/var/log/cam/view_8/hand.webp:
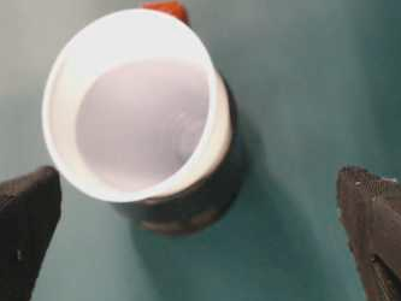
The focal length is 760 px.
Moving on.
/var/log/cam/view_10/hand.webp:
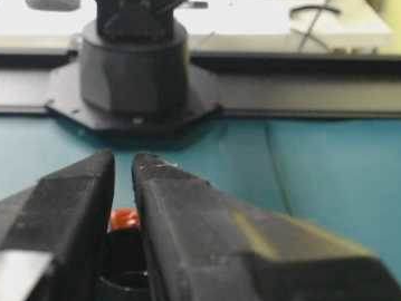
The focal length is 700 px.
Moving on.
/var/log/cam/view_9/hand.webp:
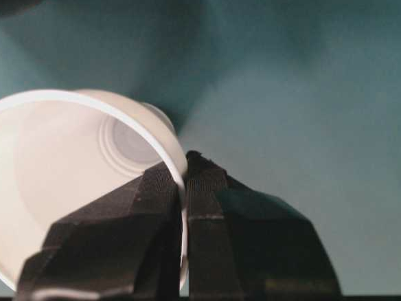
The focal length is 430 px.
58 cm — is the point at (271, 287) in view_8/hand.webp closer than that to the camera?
yes
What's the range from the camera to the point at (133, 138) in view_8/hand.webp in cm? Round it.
36 cm
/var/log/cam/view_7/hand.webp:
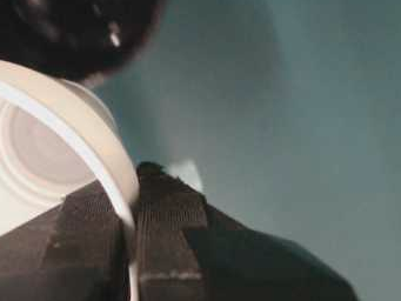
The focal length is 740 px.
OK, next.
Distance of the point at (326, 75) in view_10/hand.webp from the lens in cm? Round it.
98 cm
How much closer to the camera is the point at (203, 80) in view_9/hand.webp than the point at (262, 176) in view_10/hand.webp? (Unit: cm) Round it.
54 cm
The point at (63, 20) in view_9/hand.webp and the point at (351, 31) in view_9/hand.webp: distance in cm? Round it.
12 cm
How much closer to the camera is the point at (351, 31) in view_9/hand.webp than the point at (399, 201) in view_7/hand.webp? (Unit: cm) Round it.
16 cm
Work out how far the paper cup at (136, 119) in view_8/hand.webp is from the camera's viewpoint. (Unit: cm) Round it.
36 cm
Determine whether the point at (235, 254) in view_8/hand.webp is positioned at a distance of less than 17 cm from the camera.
no
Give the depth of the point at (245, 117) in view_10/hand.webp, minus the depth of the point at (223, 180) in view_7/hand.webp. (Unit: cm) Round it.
51 cm
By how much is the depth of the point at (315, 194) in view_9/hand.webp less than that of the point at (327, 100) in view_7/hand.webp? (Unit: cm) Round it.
11 cm
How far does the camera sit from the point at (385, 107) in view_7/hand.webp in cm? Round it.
32 cm
